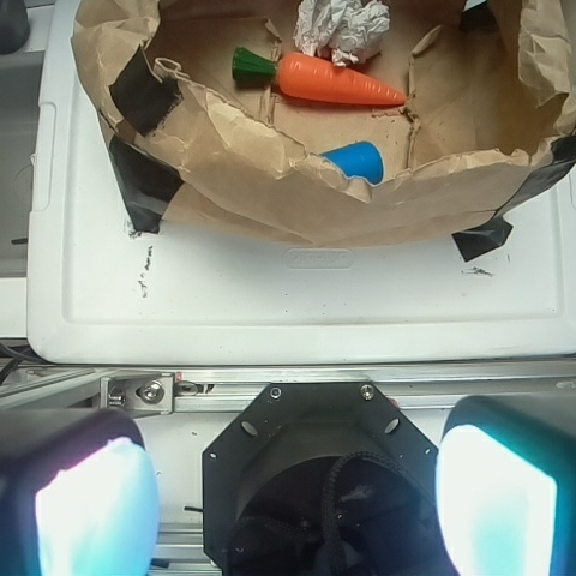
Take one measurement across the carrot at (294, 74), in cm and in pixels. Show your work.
Actual size ≈ 12.5 cm
Endpoints: (233, 60), (404, 100)
Size in the image = √((404 − 233)² + (100 − 60)²) = 176 px
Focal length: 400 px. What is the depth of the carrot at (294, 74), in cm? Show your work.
Depth = focal length × actual size ÷ size in the image = 400 × 12.5 ÷ 176 = 28.4 cm
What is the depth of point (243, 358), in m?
0.271
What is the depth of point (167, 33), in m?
0.284
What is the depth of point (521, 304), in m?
0.279
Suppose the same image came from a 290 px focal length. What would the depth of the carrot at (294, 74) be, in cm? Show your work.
Depth = focal length × actual size ÷ size in the image = 290 × 12.5 ÷ 176 = 20.6 cm
